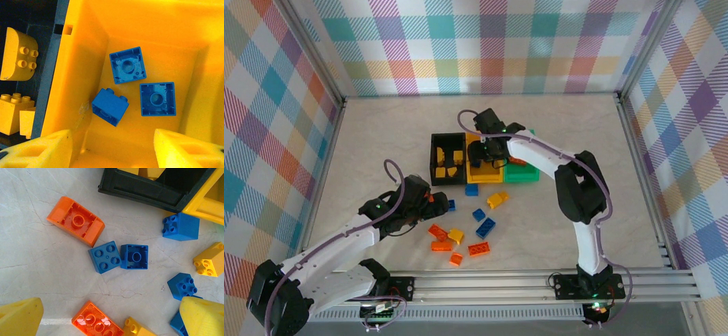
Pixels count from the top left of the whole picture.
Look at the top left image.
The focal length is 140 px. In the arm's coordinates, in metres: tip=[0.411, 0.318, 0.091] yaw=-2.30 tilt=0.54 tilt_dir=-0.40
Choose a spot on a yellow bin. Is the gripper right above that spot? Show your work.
Yellow bin: at (88, 53)
Spot straight below the gripper: (123, 117)
Error right in the image ~ -0.023 m
Error up in the image ~ 0.063 m
Image right, in the arm's axes = (cos(yaw), sin(yaw)) = (cos(-2.30), sin(-2.30)) = (-0.666, -0.746)
Image up, in the arm's axes = (-sin(yaw), cos(yaw)) = (0.746, -0.666)
Move = error right * image right + error up * image up = -0.023 * (-0.666, -0.746) + 0.063 * (0.746, -0.666) = (0.062, -0.025) m
Target = tip + move = (0.411, 0.318) + (0.062, -0.025) = (0.473, 0.293) m
Distance to move = sqrt(0.062**2 + (-0.025)**2) = 0.067 m
Lined up (within 0.02 m)? 0.067 >= 0.02, so no
